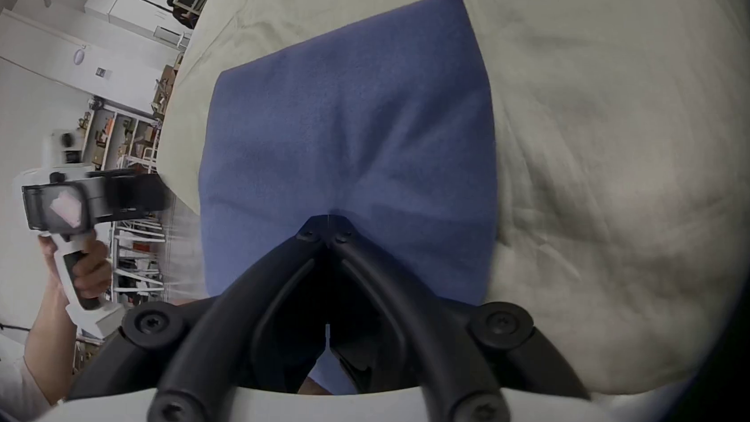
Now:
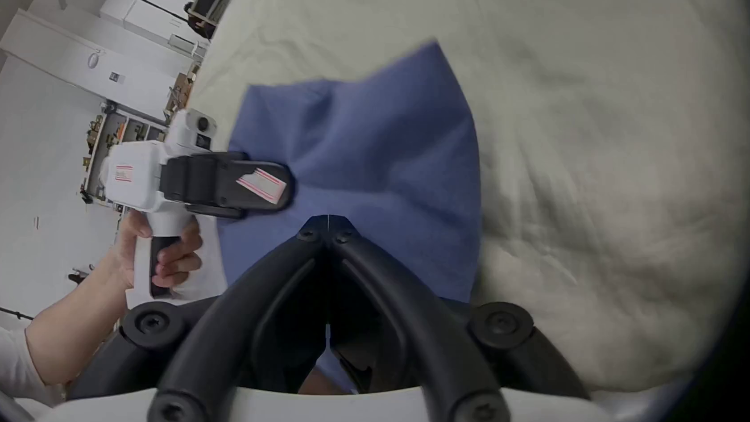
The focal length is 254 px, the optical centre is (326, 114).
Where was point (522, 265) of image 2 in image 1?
[516, 257]
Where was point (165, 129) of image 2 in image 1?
[153, 122]
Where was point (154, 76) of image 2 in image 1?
[140, 69]
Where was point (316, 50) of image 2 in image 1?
[292, 29]
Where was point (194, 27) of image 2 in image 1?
[179, 18]
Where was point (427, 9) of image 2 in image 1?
out of view
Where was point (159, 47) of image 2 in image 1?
[144, 39]
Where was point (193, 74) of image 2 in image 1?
[179, 65]
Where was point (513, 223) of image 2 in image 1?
[505, 209]
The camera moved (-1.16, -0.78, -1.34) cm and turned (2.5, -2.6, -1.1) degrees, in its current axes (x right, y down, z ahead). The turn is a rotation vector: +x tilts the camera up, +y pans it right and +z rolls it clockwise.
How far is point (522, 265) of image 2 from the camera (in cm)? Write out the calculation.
In image 1: (516, 257)
Lens distortion: too large to triangulate
Depth by eye: about 7.3 cm
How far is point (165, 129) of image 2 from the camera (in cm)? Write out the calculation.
In image 1: (153, 122)
Lens distortion: too large to triangulate
Depth by eye: about 485.2 cm
